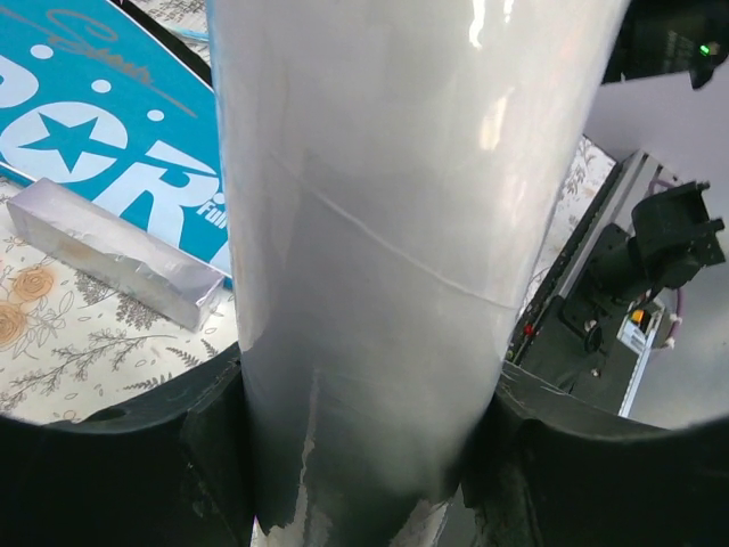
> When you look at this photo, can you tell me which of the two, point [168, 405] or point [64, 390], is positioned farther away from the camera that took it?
point [64, 390]
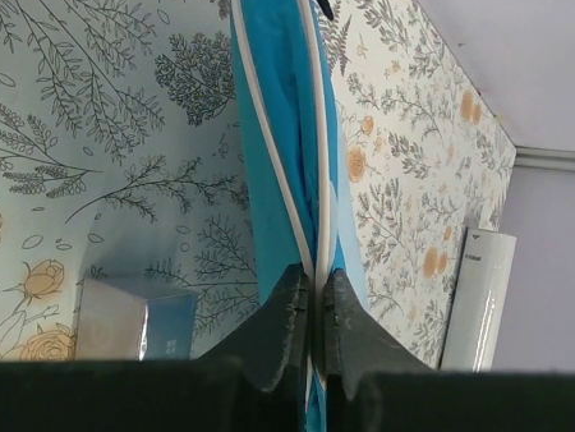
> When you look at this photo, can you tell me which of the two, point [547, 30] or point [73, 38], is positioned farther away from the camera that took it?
point [547, 30]
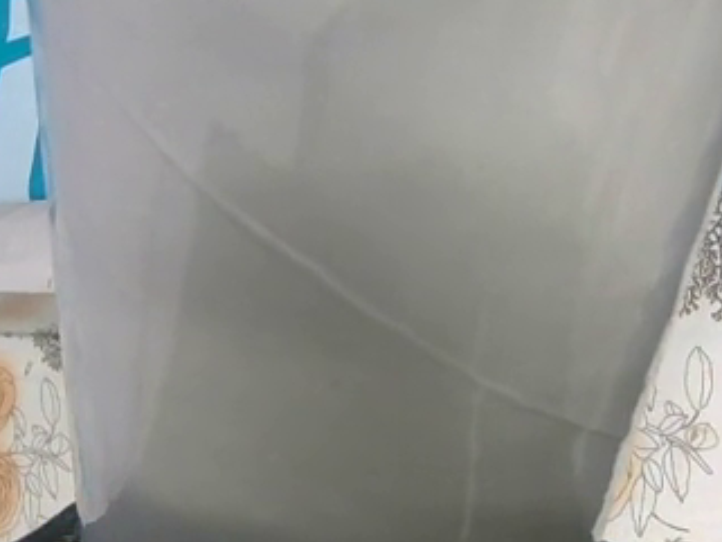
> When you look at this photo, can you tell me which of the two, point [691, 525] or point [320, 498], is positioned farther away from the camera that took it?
point [691, 525]
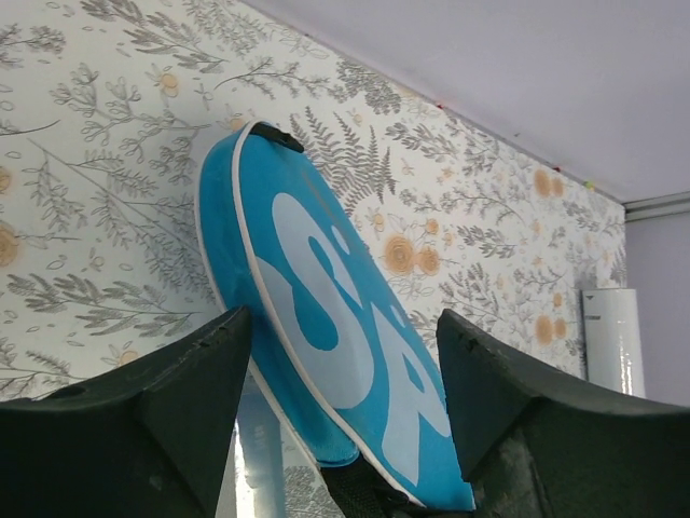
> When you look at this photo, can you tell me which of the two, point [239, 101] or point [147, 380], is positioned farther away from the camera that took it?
point [239, 101]
